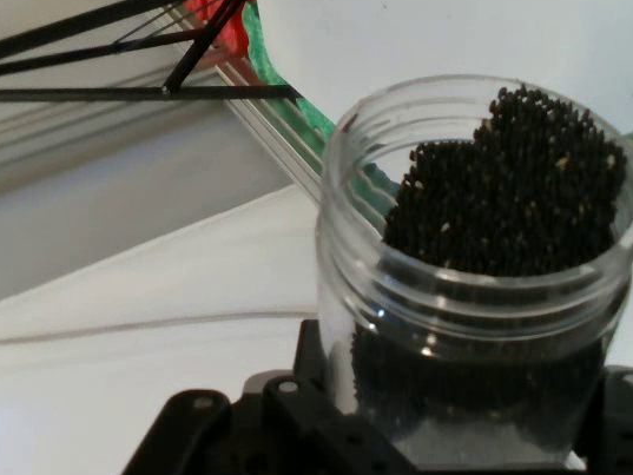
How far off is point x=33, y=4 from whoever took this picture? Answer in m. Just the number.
1.549
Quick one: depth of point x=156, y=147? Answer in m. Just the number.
1.084
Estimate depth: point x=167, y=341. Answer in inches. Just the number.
31.6
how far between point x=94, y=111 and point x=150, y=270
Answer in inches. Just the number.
13.0
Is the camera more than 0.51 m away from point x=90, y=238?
yes
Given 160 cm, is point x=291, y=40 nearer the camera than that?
yes
